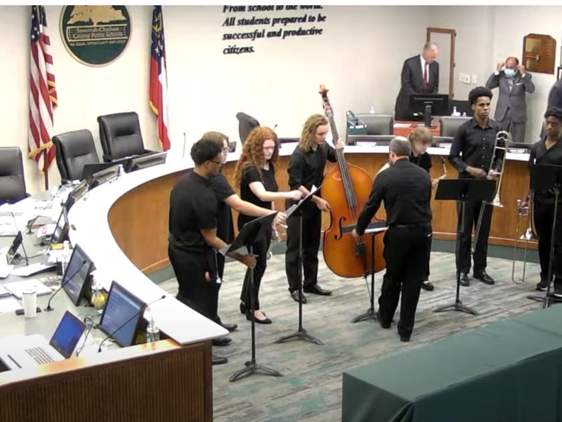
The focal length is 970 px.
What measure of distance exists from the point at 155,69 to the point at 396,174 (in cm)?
525

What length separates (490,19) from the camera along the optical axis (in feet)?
43.9

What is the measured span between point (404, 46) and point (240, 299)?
7245mm

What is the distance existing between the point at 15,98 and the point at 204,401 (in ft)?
21.8

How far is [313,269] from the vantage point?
8.13 meters

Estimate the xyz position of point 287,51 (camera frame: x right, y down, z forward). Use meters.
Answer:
(0.08, -2.08, 12.65)

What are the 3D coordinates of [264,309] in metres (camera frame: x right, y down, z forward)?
(-0.13, 0.79, 7.80)

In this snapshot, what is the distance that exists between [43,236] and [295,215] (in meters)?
1.85

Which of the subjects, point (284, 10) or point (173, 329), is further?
point (284, 10)

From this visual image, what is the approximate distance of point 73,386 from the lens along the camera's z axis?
4160mm

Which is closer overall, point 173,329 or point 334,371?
point 173,329

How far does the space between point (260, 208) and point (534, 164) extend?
8.18 feet

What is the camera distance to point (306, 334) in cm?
710

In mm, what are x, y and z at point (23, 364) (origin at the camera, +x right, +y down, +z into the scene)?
(-1223, 729, 4636)

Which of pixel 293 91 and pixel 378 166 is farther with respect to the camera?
pixel 293 91

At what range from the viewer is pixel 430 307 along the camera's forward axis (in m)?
7.86

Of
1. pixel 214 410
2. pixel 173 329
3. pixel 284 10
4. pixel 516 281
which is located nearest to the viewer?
pixel 173 329

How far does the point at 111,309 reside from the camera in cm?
499

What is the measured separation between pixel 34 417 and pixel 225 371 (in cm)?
253

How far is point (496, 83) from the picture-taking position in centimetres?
1290

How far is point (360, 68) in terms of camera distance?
13.6 meters

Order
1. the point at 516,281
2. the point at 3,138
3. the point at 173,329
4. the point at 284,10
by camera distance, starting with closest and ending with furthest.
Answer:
the point at 173,329 < the point at 516,281 < the point at 3,138 < the point at 284,10

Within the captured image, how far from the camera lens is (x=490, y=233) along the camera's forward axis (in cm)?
938
